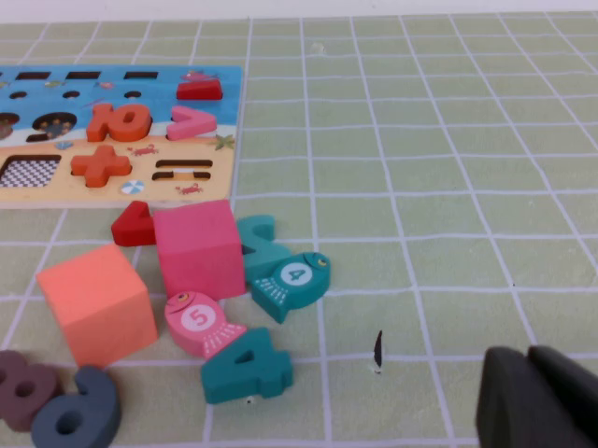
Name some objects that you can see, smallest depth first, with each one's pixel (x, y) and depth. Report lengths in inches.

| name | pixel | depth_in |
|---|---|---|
| dark blue number six | [90, 418] | 8.7 |
| red number piece | [24, 388] | 9.1 |
| orange cube | [102, 307] | 9.1 |
| pink toy fish | [196, 323] | 10.1 |
| pink cube | [199, 248] | 10.1 |
| teal toy fish | [302, 279] | 10.9 |
| orange plus sign | [96, 169] | 13.7 |
| wooden puzzle board | [445, 168] | 14.8 |
| red number piece | [127, 122] | 15.8 |
| wooden puzzle board | [46, 113] | 16.4 |

